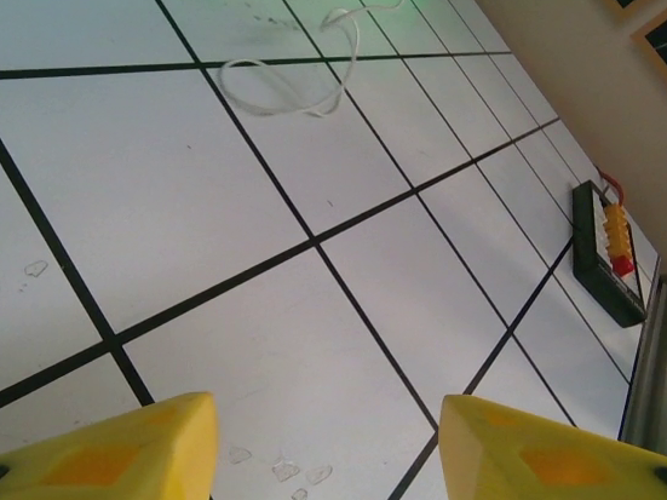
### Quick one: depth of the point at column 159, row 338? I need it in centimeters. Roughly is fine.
15cm.

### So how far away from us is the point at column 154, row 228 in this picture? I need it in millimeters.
168mm.

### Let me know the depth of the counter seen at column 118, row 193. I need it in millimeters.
165mm.

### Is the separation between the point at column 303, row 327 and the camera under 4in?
No.

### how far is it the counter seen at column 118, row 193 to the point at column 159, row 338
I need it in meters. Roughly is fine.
0.05m.

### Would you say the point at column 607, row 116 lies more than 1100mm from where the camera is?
No.

